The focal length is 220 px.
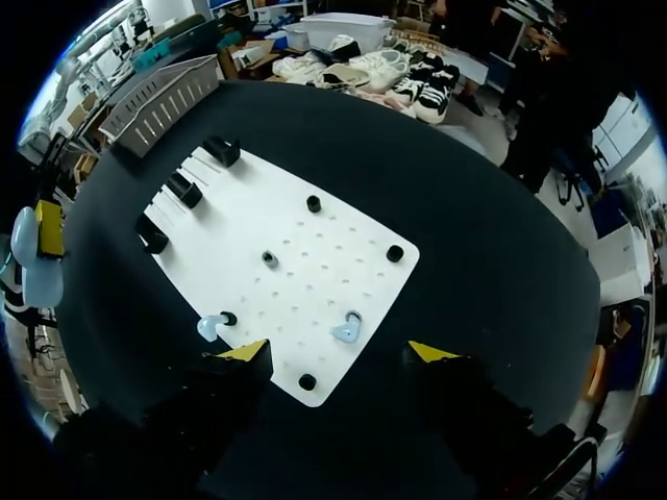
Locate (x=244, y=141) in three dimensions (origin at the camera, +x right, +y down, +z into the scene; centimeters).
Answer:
(-11.9, -15.3, 23.1)

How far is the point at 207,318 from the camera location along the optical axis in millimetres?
133

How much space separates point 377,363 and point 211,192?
0.762 ft

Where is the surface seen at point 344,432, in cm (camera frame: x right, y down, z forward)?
(0.5, 14.3, 14.3)

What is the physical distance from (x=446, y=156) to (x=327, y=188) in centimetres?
15.3

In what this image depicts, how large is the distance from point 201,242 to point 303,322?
0.126 metres

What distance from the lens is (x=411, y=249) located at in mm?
179

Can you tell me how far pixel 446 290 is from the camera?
0.177m

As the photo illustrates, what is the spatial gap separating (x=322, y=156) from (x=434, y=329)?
0.204 m

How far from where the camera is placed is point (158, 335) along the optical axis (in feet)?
0.537

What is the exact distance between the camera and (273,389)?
6.06 inches

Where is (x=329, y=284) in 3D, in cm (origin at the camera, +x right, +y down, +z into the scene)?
(-0.6, 1.8, 17.1)

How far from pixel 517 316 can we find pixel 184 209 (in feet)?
1.226

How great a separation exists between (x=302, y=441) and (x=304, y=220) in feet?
0.641

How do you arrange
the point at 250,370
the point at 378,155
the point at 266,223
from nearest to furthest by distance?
the point at 250,370 → the point at 266,223 → the point at 378,155

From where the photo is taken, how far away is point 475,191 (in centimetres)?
20.8

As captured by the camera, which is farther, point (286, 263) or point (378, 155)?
point (378, 155)

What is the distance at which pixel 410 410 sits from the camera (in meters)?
0.147

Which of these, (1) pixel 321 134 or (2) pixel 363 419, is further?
(1) pixel 321 134

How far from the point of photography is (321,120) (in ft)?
0.784

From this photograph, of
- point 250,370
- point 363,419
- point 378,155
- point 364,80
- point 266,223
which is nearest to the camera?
point 250,370

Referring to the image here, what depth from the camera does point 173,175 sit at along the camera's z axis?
6.98 inches

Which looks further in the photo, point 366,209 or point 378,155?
point 378,155
